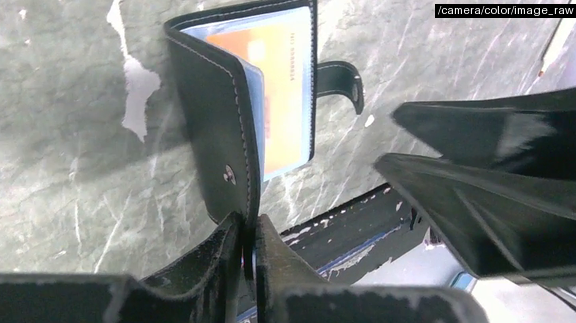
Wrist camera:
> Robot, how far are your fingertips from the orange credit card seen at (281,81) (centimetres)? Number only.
7.8
